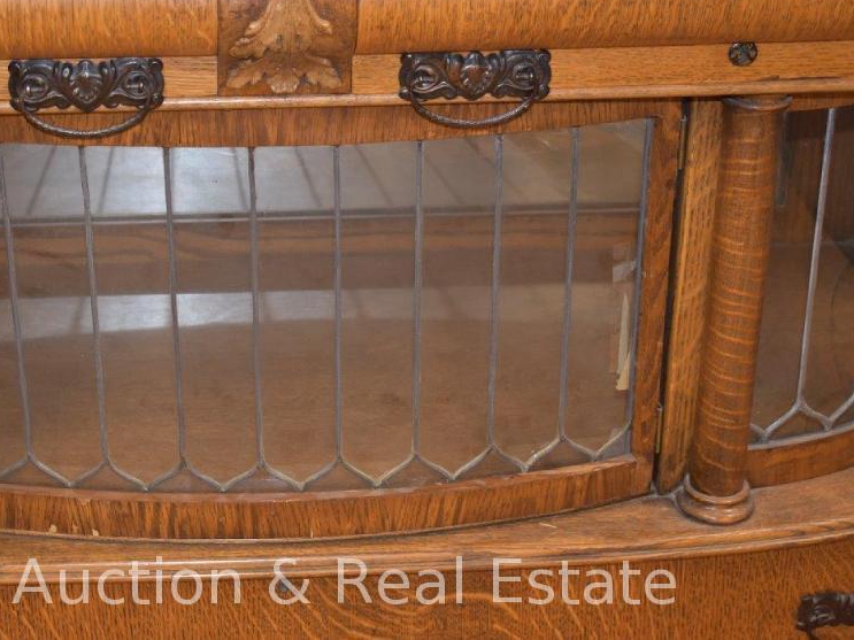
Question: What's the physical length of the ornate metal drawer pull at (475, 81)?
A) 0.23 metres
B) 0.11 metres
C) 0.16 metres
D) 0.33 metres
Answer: B)

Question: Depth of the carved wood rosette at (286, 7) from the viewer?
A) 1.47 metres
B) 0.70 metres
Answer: A)

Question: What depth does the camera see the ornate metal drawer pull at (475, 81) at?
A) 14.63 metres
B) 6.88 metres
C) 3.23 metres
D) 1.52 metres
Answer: D)

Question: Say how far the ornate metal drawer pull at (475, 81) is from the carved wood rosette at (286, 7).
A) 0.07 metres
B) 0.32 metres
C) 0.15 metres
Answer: C)

